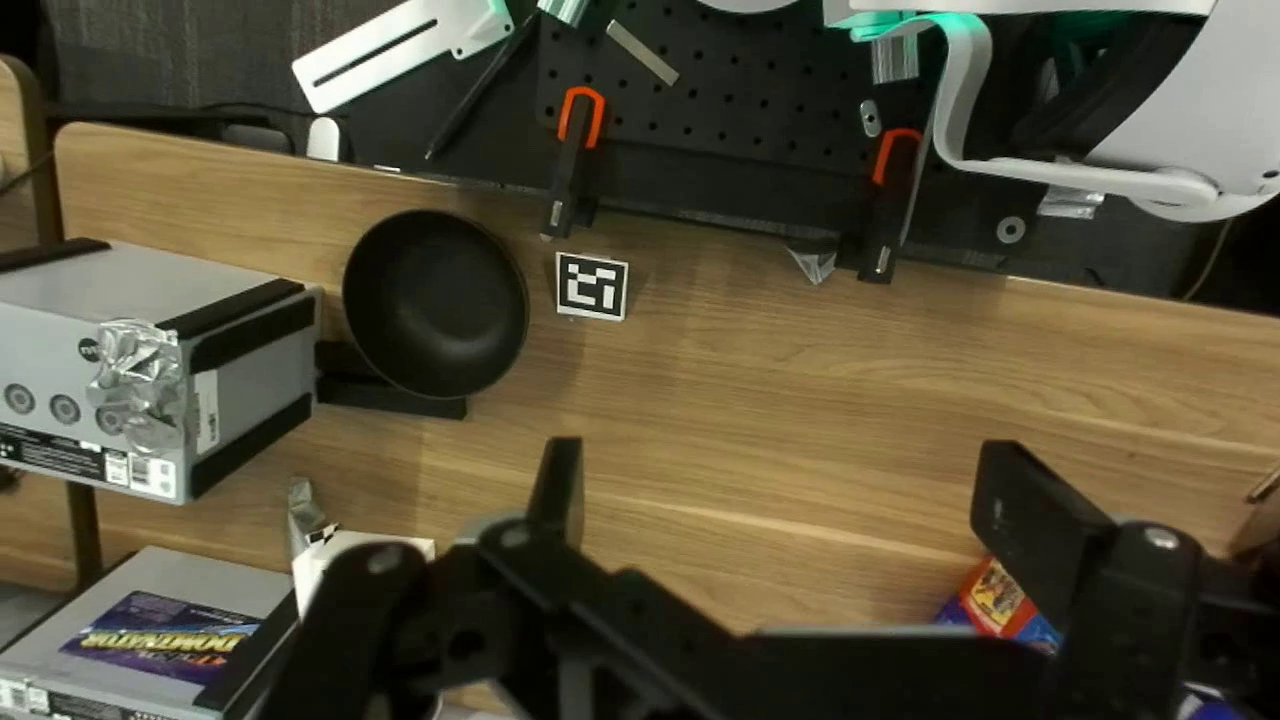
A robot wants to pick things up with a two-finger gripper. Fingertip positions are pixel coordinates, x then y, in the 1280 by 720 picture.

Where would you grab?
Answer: [[581, 321], [603, 243]]

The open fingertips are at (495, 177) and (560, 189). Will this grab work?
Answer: No

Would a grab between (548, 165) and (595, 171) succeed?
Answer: Yes

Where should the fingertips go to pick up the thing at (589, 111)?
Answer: [[547, 156], [599, 168]]

